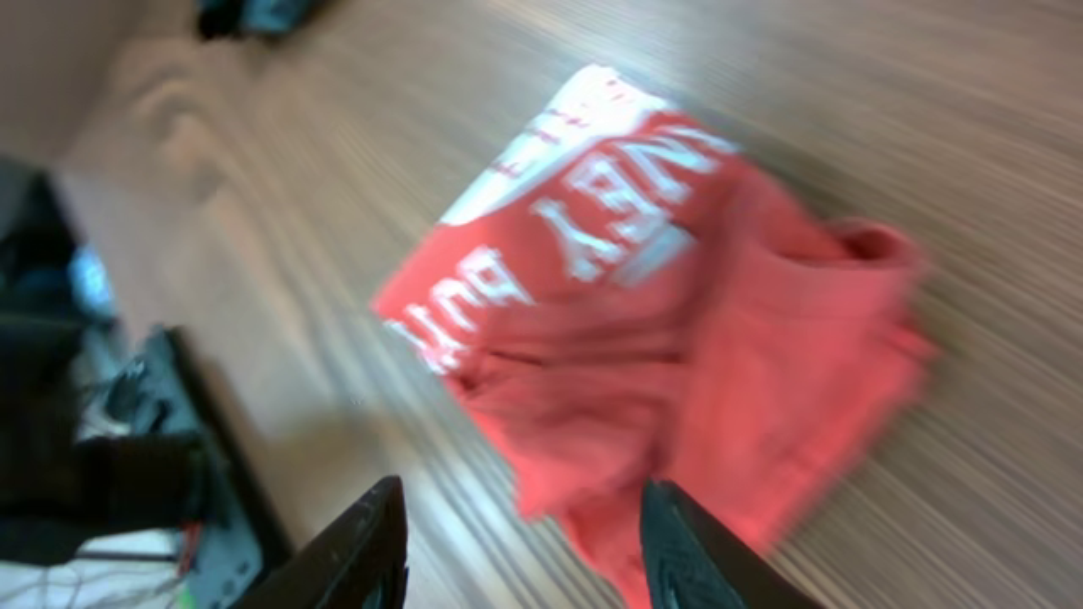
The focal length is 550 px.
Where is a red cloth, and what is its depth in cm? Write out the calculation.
Location: (716, 373)
Edge pixels: (522, 188), (826, 486)
Size in pixels = √((826 - 522)² + (486 - 188)²) = 426 px
Actual size ≈ 17.7 cm
Depth = focal length · actual size / size in pixels = 550 · 17.7 / 426 = 22.9 cm
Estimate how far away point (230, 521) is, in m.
0.34
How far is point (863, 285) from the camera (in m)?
0.18
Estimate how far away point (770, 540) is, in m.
0.22
